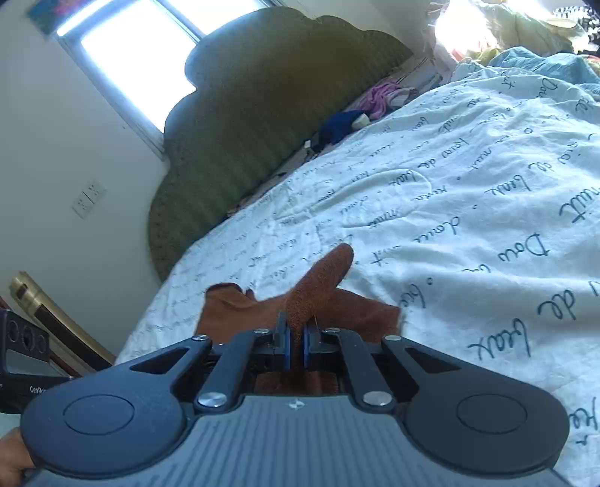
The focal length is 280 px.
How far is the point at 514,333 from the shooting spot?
117 mm

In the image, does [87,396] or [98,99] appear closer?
[87,396]

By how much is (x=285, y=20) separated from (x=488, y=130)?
1.55 metres

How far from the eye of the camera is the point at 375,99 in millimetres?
867

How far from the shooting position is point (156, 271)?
1.18 metres

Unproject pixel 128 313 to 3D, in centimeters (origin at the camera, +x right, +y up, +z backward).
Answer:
(-79.1, -28.8, -113.1)

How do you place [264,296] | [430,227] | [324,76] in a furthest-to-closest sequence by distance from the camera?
[324,76]
[264,296]
[430,227]

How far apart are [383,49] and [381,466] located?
6.912 ft

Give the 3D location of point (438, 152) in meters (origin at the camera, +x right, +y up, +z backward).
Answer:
(0.184, 0.129, -0.314)

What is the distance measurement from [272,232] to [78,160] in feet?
3.69

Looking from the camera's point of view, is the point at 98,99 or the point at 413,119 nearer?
the point at 413,119

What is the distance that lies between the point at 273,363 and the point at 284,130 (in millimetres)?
1352

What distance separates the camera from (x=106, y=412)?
4.3cm

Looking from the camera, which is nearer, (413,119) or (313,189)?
(413,119)

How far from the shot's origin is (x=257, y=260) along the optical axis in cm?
47.2

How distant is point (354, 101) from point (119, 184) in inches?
51.86

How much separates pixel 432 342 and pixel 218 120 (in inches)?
50.11

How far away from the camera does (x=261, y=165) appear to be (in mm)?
1265

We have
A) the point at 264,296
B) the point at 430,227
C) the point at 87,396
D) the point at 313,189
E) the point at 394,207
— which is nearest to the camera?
the point at 87,396

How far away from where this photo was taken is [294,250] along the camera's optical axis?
41.6cm

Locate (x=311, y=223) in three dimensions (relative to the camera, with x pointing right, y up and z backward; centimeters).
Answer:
(2.5, 4.6, -44.2)

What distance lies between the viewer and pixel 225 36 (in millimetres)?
1094

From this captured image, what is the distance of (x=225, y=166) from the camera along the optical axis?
1.20 meters
